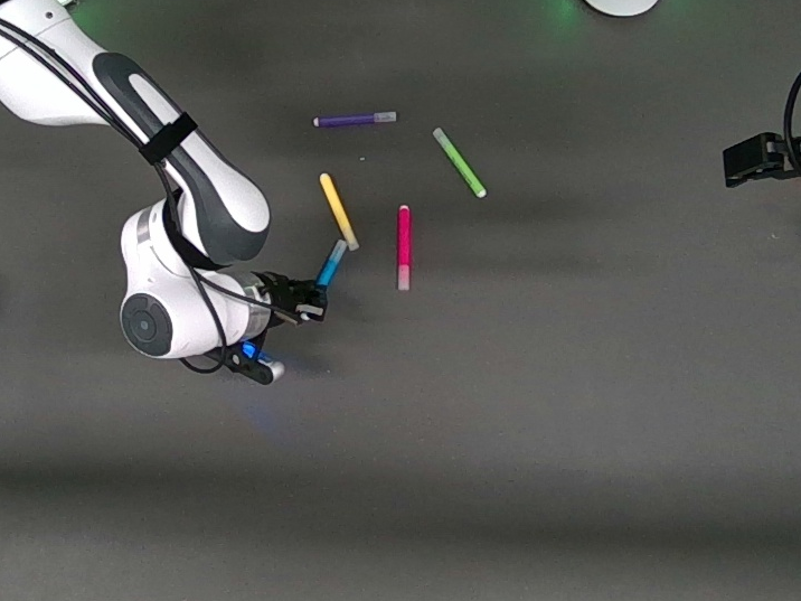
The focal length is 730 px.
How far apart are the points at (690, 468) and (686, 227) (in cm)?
34.7
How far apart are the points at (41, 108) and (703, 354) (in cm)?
92.1
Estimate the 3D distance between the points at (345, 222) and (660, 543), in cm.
60.2
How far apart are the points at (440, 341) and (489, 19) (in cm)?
56.5
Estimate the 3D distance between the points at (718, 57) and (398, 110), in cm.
53.0
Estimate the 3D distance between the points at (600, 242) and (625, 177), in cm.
11.9
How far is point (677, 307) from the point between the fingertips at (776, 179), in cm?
37.8
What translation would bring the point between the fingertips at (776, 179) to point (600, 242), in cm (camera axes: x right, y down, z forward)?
-2.0, 6.4, 37.4
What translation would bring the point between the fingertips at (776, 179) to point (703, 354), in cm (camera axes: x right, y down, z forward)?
9.7, 22.1, 30.9
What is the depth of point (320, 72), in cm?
120.7
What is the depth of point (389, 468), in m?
0.993
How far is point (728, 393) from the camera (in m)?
1.003
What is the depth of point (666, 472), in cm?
97.2
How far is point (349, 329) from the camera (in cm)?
106.3
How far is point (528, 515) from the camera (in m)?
0.964
